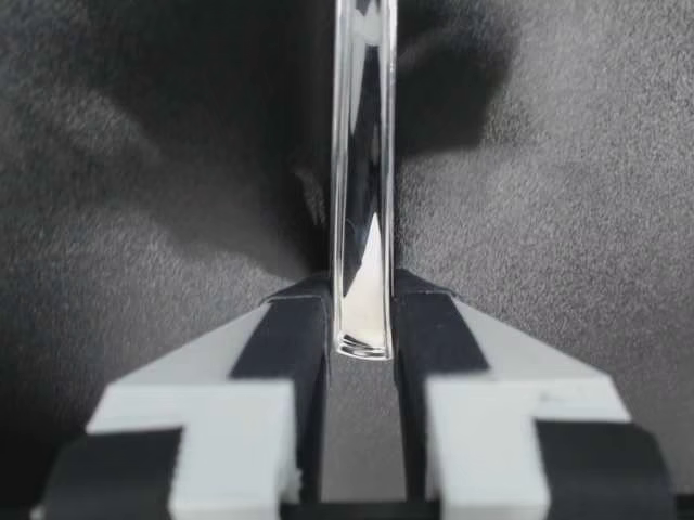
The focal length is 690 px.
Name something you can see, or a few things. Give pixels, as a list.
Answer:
- fork handle [363,195]

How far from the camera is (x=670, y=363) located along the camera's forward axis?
19.3cm

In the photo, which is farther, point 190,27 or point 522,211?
point 522,211

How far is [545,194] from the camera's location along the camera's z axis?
0.523 ft

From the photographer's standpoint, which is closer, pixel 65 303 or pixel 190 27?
pixel 190 27

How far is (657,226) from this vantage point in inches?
6.62

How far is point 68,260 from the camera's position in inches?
6.16

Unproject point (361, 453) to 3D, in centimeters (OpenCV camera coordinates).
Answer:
(-0.2, 5.8, 20.2)

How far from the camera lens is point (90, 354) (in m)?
0.17

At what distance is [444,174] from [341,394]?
0.227ft

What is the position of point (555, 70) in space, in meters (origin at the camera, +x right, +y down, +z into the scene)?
(0.038, -0.038, 0.142)

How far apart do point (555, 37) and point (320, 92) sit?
0.05m

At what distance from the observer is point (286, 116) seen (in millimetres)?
141

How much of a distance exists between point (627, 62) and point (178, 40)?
0.09m

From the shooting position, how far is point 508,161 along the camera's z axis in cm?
15.3

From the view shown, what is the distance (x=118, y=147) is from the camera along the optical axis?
14.2cm

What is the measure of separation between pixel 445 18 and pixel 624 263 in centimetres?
8.0
